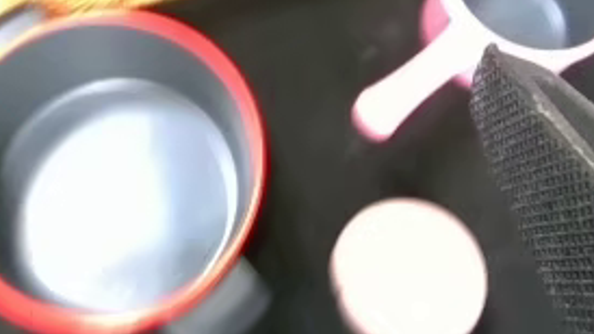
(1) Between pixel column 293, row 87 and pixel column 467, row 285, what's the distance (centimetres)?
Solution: 13.2 cm
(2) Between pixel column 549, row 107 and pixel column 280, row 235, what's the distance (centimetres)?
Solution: 26.4 cm
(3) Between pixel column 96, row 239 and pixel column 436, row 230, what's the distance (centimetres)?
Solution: 16.3 cm
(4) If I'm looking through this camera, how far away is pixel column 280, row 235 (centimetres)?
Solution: 36.6 cm
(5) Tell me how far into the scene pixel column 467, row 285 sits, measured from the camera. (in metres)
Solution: 0.333 m
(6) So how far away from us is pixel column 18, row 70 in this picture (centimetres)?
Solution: 32.5 cm
